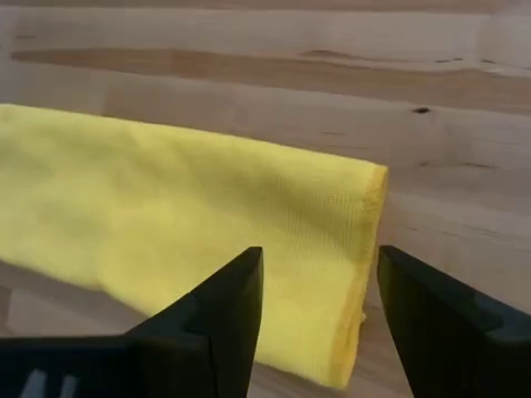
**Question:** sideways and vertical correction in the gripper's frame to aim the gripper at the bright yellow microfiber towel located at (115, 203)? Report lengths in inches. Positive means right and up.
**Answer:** (-4.5, -0.8)

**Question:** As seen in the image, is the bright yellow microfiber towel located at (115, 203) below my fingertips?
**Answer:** no

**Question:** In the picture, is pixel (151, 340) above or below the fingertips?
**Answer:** below

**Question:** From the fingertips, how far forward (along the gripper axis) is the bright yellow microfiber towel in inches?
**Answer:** 4.0

